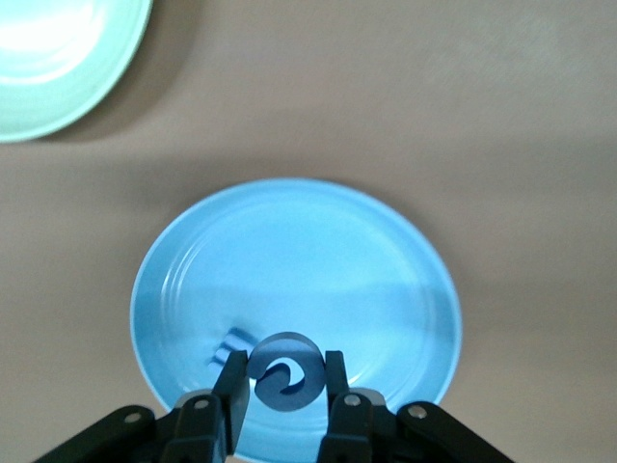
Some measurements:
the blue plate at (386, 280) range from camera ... 0.23 meters.
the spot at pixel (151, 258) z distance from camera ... 0.22 meters.
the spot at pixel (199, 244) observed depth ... 0.23 meters.
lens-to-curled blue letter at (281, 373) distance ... 0.15 meters.
